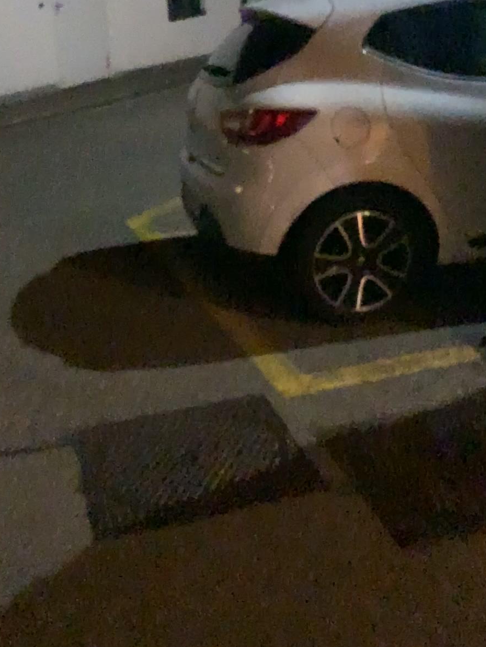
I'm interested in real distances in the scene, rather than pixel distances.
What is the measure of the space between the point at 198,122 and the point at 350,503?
208 cm

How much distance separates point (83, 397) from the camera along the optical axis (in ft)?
11.1

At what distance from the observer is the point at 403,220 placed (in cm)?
379

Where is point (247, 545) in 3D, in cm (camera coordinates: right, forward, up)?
(1, 244, -60)

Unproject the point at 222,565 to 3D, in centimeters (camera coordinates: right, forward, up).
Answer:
(-5, 237, -64)

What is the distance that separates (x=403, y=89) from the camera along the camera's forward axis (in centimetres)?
357

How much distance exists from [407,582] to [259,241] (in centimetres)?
174

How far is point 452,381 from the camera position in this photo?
3.35 m

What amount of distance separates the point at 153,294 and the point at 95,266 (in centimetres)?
61

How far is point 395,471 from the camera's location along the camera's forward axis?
2.74 metres

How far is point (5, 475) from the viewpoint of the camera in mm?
2857

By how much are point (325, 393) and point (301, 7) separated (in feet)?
5.59

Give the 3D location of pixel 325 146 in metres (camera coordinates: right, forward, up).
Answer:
(0.33, 3.53, 0.71)

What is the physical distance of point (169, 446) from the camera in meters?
2.99

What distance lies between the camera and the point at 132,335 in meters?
3.90

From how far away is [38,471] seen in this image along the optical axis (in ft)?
9.44

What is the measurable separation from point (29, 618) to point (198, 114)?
2459 mm
